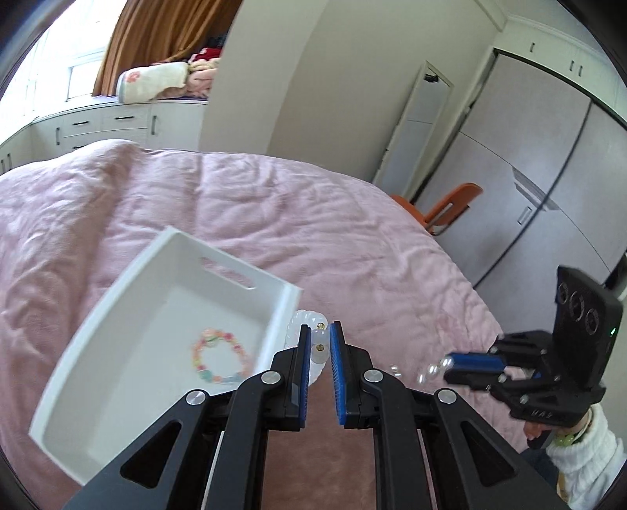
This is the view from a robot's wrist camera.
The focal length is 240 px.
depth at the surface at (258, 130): 108.4 centimetres.
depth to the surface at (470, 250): 152.6 centimetres.
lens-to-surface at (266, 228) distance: 49.4 centimetres.
